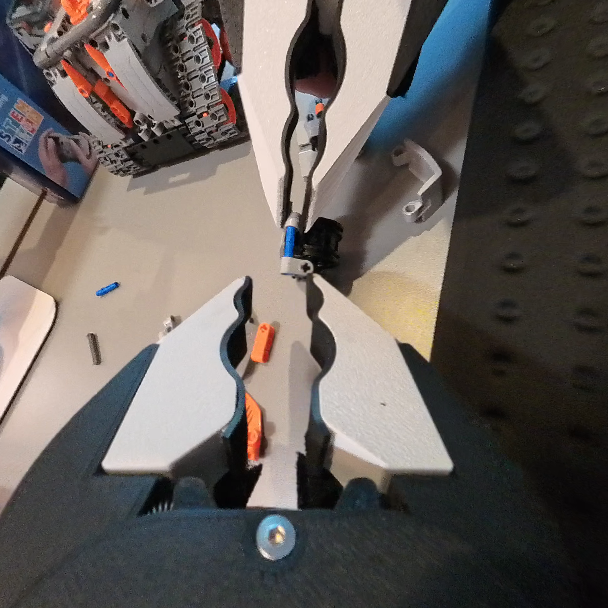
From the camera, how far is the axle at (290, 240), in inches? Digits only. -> 6.2
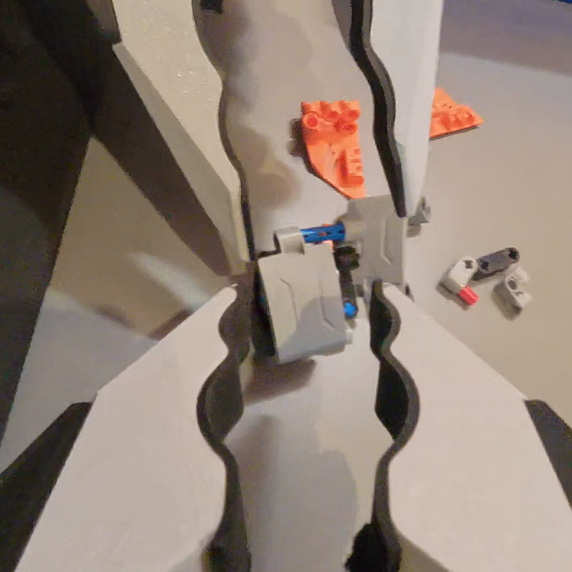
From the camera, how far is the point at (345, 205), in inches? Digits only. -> 9.0
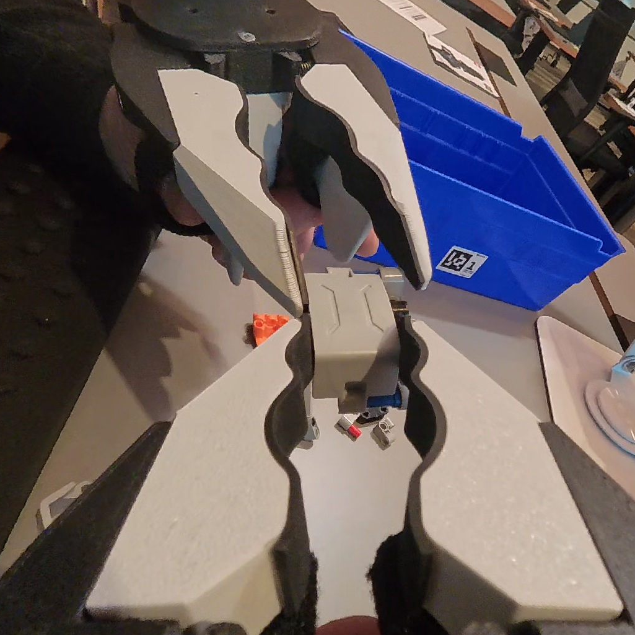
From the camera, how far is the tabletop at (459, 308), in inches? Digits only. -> 18.2
